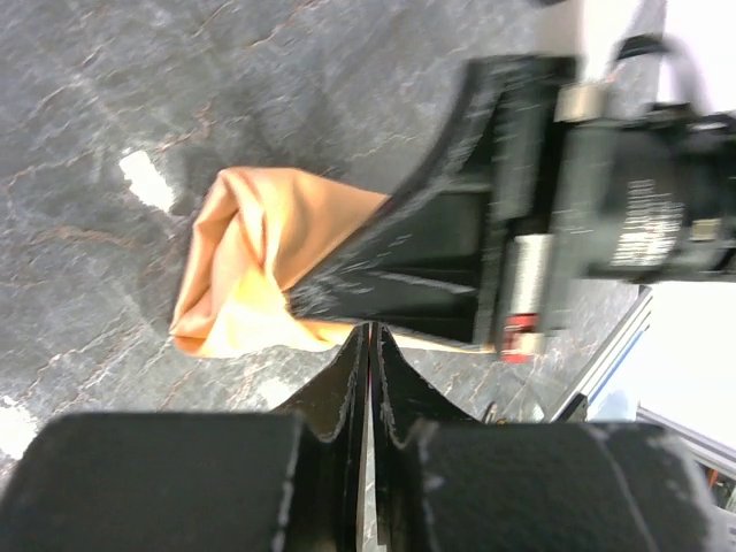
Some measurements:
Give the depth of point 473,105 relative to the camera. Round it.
Approximately 5 inches

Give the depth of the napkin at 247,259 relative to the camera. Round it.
Approximately 7 inches

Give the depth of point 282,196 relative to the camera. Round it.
Approximately 7 inches

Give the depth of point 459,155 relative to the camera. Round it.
Approximately 6 inches

